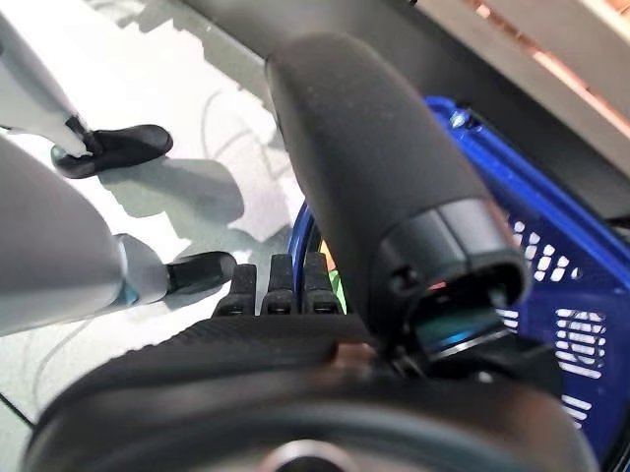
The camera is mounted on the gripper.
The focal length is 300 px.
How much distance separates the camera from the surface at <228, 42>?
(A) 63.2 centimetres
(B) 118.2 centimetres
(A)
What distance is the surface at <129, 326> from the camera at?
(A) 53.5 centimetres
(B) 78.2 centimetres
(A)
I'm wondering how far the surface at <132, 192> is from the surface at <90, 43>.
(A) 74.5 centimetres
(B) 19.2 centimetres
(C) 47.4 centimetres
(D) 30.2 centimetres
(D)
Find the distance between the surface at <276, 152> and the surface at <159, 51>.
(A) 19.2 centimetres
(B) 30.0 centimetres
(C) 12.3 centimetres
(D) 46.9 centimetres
(B)
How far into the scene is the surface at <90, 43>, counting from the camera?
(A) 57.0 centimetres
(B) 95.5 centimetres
(A)
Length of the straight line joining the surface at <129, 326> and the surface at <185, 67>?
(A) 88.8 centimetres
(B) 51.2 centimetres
(B)
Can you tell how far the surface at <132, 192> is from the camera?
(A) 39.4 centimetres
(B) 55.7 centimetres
(B)
